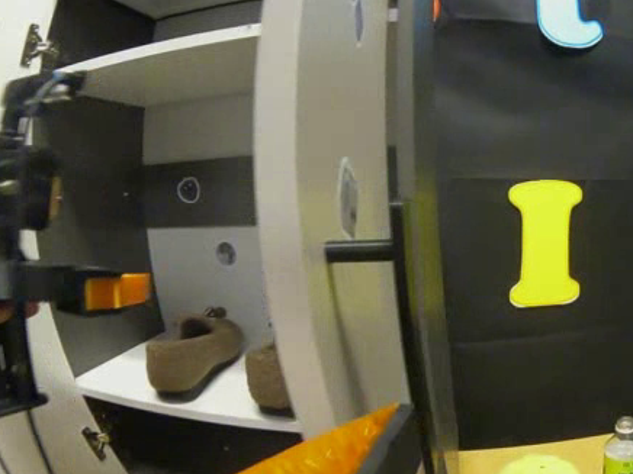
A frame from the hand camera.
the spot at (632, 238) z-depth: 86 cm
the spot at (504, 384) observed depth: 98 cm
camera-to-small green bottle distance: 51 cm
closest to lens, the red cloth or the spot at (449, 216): not in frame
